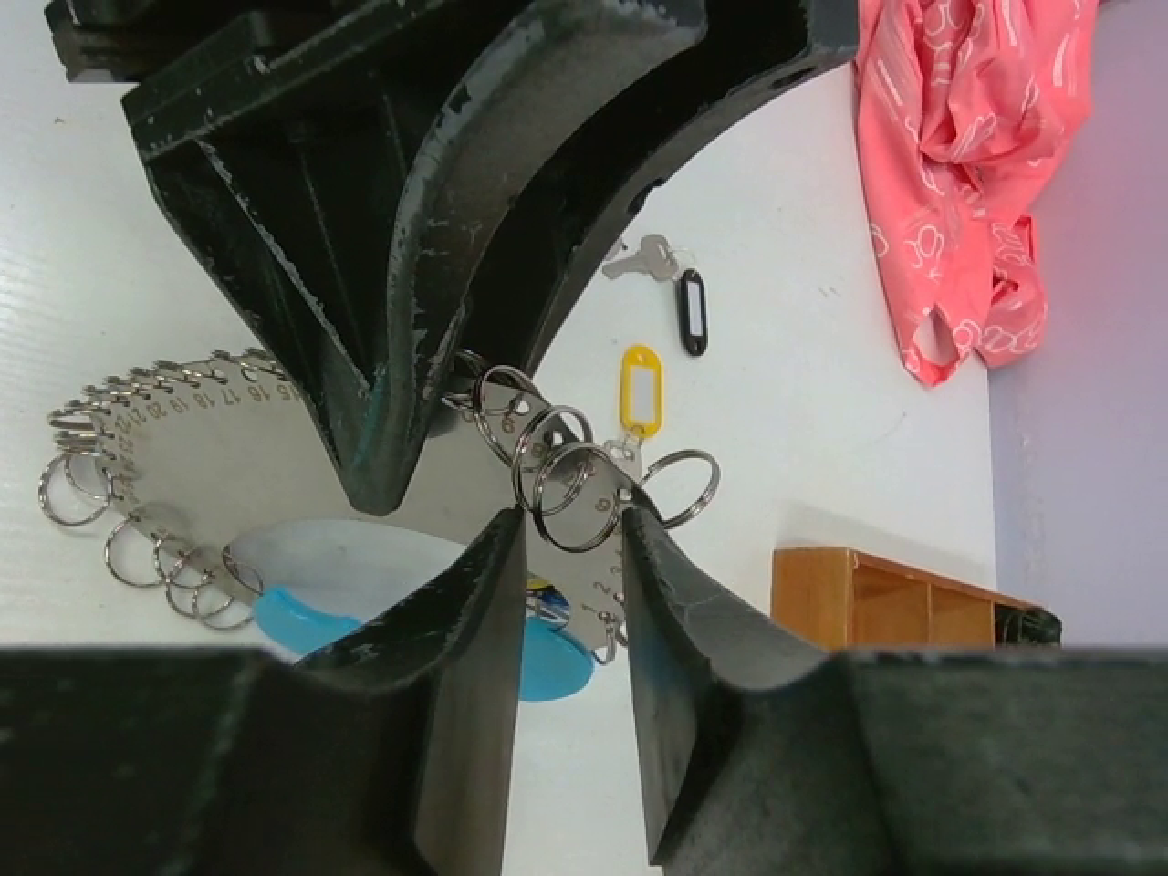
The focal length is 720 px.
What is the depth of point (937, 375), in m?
0.56
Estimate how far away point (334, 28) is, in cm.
7.8
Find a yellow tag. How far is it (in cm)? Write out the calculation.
Pixel: (643, 393)
Edge pixels: (641, 345), (641, 438)
Size in pixels = 438 − 345 = 93 px
Physical size ≈ 4.9 cm
Distance = focal length × physical size / size in pixels = 720 × 4.9 / 93 = 37.9 cm
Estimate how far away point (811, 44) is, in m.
0.09
